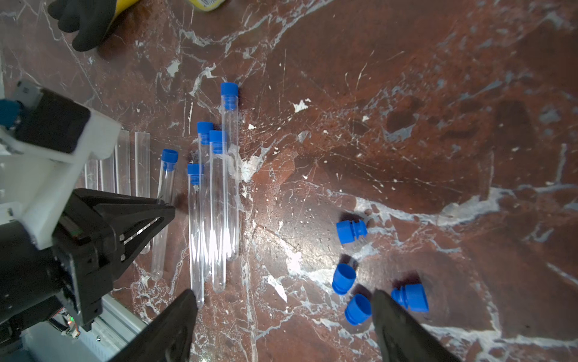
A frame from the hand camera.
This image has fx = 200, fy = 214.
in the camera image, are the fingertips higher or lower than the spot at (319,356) Higher.
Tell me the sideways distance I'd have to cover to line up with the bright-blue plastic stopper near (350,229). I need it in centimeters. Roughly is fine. Right by 5 centimeters.
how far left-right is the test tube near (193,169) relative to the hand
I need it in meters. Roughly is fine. Left by 0.09 meters.
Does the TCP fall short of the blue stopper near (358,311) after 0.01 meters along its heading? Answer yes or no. Yes.
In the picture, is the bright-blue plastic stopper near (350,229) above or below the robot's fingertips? Above.
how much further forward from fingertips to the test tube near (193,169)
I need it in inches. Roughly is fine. About 5 inches.
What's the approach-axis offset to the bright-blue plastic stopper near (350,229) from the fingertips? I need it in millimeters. About 56 millimeters.
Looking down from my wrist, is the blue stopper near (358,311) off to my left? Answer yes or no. No.
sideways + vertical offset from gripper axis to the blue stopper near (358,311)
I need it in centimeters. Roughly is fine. Right by 6 centimeters, down by 6 centimeters.
